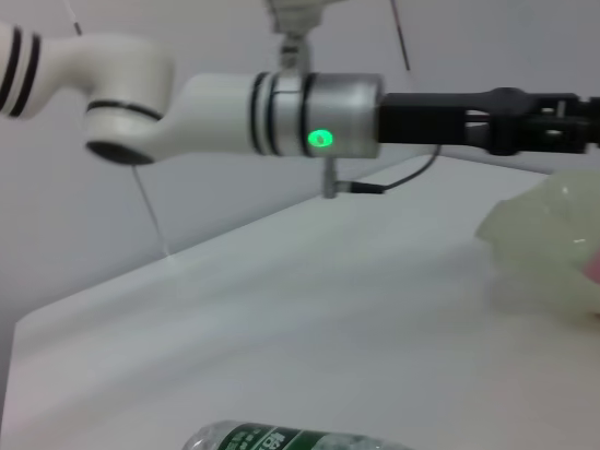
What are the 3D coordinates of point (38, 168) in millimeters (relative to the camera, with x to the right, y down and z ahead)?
(-306, -66, 786)

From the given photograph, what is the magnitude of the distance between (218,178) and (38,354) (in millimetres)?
307

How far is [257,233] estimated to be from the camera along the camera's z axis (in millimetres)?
856

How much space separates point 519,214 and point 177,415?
31.0 cm

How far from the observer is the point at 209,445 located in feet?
1.120

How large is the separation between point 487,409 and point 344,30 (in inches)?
23.97

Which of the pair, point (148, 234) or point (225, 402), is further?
point (148, 234)

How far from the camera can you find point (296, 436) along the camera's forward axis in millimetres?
323

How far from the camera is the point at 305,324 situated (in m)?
0.568

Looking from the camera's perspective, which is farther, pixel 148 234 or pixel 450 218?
pixel 148 234

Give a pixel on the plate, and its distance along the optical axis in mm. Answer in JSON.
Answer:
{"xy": [561, 246], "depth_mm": 530}

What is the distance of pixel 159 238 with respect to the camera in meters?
0.858

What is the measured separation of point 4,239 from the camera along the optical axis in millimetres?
789

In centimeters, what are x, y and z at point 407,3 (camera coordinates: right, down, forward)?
(13.8, -28.5, 86.2)

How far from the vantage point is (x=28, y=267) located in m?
0.806

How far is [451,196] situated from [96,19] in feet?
1.488

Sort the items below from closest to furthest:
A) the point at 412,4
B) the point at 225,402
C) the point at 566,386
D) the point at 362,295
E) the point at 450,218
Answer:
1. the point at 566,386
2. the point at 225,402
3. the point at 362,295
4. the point at 450,218
5. the point at 412,4

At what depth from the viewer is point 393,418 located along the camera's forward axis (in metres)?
0.409
